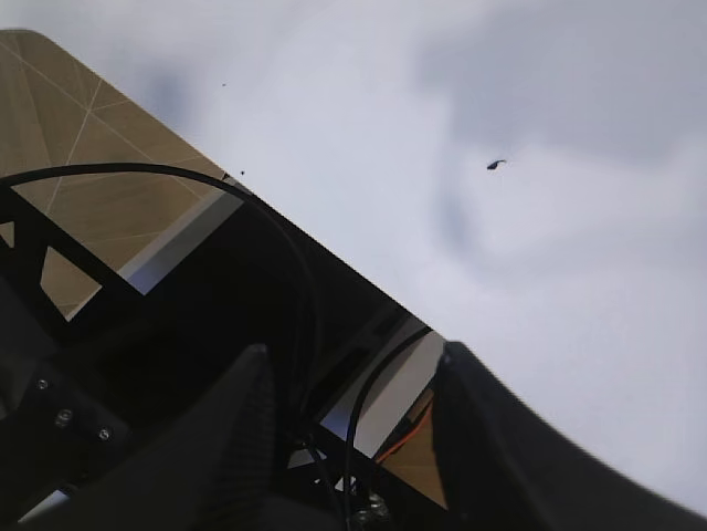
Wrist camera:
Can you see whether point (449,430) or point (173,209) is farther from the camera?
point (173,209)
In three-dimensional space, how far apart are point (513,405) and point (548,487), in m?
~0.023 m
How far is point (608,419) from where the picture was taken, in m?
~0.277 m
how far apart point (339,299) and point (608,419)
Use m.
~0.365 m
